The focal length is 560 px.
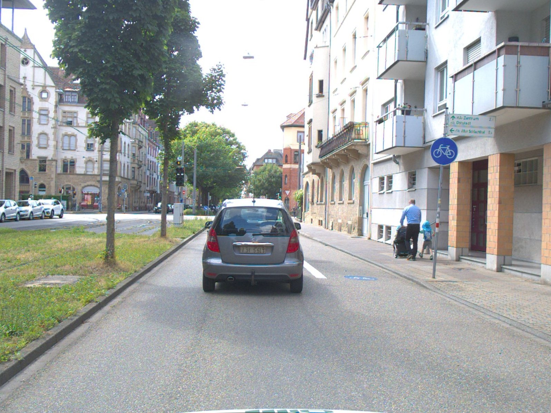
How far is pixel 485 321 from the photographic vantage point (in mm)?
8024

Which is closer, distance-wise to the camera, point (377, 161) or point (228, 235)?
point (228, 235)

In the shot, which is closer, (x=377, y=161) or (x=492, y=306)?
(x=492, y=306)

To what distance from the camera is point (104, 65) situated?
35.5ft

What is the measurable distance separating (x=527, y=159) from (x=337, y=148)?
56.3 feet

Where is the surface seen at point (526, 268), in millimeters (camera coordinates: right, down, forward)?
(5715, 1358, 12840)

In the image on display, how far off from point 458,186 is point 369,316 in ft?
32.3

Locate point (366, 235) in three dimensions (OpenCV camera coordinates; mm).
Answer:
(4696, 1410, 28828)

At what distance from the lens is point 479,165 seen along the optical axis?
61.9ft

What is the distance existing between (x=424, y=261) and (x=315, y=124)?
2607cm

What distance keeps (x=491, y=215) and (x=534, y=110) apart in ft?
10.7

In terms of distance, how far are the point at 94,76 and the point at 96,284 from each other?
4.04m

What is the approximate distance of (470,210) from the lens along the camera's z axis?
54.3ft

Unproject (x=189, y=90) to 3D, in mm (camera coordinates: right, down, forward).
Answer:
(-3029, -3893, 19516)

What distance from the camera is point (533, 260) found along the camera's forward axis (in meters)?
14.9

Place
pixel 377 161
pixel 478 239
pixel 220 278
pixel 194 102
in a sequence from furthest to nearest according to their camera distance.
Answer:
pixel 377 161, pixel 194 102, pixel 478 239, pixel 220 278

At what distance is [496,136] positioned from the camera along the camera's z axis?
1424 cm

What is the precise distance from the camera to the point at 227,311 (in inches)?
315

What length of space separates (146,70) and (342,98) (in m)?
24.1

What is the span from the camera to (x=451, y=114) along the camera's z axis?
47.2ft

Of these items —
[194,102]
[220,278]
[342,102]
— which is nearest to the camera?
[220,278]

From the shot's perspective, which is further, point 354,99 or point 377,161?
point 354,99

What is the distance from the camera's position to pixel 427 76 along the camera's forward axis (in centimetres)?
1943
